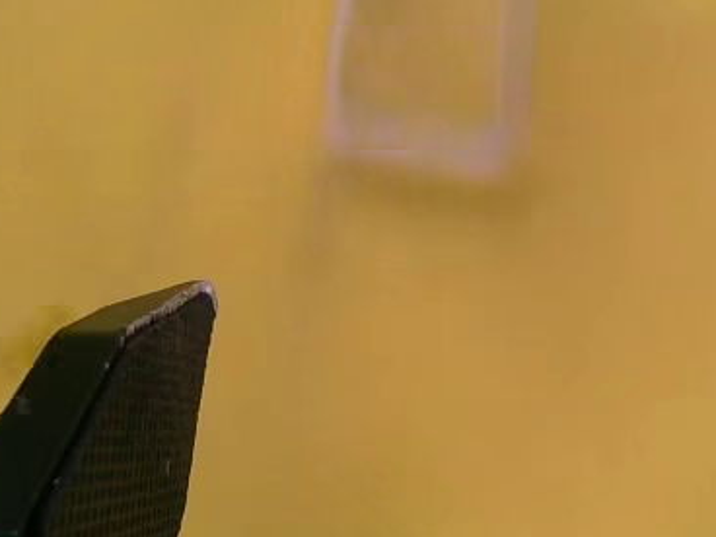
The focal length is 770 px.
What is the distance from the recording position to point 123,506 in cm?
7.3

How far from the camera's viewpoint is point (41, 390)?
6.9cm

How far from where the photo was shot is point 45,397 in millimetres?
68

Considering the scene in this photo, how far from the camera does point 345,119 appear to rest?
14.4 cm

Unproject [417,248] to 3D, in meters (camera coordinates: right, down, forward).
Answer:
(0.011, -0.004, 0.139)

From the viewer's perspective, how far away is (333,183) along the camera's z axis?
0.466 feet

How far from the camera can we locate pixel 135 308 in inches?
3.44

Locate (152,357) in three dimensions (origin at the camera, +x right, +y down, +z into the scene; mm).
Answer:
(-21, 9, 81)

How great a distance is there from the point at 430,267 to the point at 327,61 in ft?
0.146

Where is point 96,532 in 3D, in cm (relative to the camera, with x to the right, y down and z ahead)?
(-2.2, 2.3, 6.7)

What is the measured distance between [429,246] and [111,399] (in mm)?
79

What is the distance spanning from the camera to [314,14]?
0.483 ft

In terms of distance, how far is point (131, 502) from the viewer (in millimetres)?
75

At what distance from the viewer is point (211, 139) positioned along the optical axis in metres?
0.143
